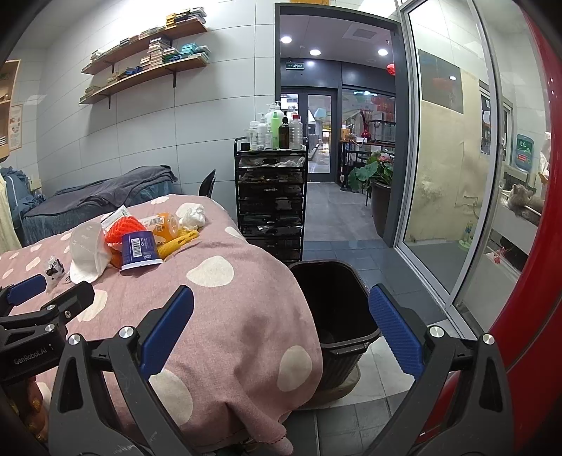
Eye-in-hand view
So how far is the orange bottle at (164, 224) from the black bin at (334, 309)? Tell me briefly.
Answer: It's about 56.5 cm.
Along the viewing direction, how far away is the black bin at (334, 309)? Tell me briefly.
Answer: Approximately 66.7 cm.
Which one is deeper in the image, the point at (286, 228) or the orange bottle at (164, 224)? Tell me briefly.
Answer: The point at (286, 228).
